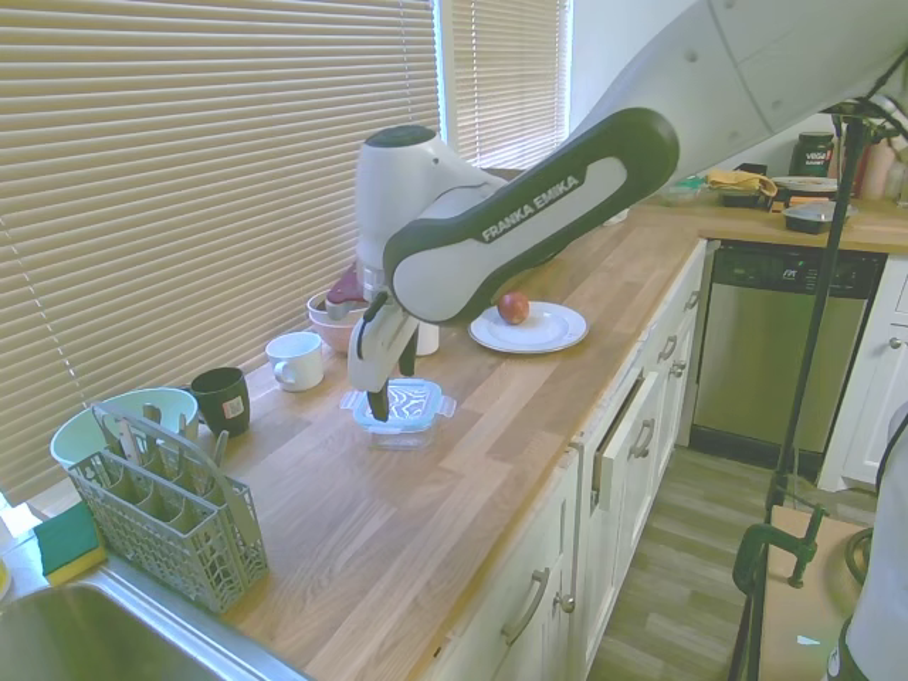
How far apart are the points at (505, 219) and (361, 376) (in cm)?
26.3
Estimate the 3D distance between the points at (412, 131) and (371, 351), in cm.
21.9
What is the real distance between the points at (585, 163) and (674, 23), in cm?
11.5
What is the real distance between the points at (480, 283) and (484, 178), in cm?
13.4
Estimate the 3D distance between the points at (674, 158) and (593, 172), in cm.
5.3
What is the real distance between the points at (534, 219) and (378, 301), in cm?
22.7
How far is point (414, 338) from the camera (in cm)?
73.3
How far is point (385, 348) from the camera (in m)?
0.590
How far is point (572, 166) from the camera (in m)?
0.385
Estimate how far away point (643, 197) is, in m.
0.395
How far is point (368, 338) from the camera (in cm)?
57.3
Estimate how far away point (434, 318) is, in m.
0.475
